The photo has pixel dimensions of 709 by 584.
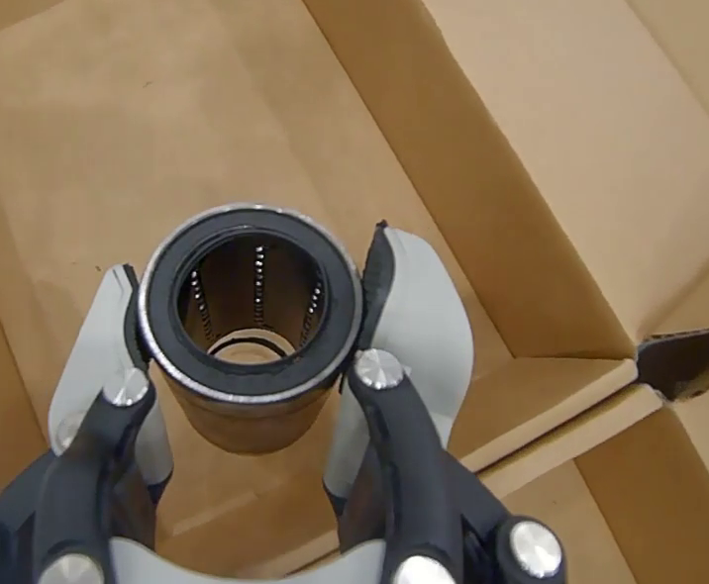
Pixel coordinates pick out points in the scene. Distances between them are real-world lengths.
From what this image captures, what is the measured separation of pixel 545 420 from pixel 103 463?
129 millimetres

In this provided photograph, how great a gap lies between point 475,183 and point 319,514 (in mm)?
134

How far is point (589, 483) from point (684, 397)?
0.075 meters

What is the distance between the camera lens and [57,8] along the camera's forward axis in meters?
0.214

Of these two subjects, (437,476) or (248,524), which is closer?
(437,476)

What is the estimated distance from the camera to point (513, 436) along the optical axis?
0.503 feet

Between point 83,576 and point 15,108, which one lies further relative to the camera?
point 15,108

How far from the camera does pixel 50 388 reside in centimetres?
18.8

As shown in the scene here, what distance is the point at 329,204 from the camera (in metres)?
0.222

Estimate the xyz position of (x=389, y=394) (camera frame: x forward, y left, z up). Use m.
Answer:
(0.089, -0.006, -0.019)

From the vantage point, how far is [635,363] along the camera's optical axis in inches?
6.48

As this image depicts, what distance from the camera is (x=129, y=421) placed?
78mm

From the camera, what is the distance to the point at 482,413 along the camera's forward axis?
179mm

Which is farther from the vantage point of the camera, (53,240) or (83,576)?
(53,240)

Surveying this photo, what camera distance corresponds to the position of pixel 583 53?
0.744ft

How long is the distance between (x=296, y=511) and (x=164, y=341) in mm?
99

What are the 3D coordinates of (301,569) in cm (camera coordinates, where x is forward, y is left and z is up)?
(13.9, 1.6, -8.1)

